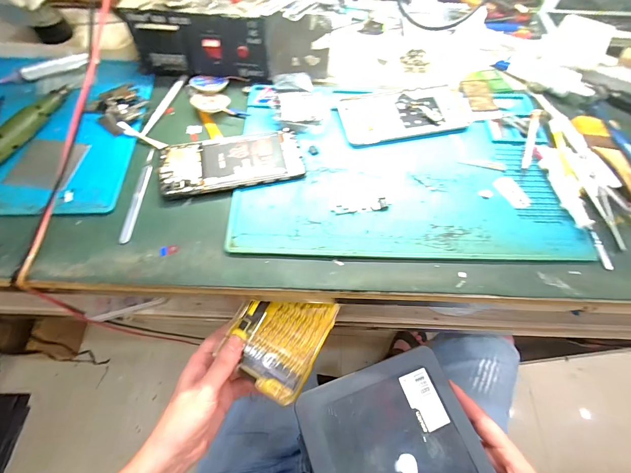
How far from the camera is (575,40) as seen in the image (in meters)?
0.416

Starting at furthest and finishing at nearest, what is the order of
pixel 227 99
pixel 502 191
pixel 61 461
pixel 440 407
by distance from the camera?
pixel 61 461
pixel 227 99
pixel 502 191
pixel 440 407

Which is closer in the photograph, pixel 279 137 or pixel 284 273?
pixel 284 273

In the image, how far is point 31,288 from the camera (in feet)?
0.963

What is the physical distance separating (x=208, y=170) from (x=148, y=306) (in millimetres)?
215

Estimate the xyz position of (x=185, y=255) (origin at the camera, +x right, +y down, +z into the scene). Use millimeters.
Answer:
(-128, 18, 298)

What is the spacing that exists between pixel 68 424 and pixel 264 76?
1.097 metres

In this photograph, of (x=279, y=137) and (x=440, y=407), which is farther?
(x=279, y=137)

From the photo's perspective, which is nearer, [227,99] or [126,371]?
[227,99]

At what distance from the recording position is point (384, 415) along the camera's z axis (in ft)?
0.978

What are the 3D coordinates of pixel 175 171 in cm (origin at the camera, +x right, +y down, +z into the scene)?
(-15.4, -7.1, 33.3)

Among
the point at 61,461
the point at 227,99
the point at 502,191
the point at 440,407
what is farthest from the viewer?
the point at 61,461

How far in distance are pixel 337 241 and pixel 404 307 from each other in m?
0.189

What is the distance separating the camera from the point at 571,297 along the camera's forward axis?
11.48 inches

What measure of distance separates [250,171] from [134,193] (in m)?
0.127

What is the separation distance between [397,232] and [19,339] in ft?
3.645

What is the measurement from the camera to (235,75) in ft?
1.325

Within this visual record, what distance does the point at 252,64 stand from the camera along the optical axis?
1.271ft

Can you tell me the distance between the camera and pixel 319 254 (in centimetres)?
30.1

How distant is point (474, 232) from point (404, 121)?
16.7cm

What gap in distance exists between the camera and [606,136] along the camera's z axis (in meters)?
0.376

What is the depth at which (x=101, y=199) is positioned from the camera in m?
0.320

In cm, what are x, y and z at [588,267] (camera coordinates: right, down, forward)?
(27.8, 3.1, 30.8)
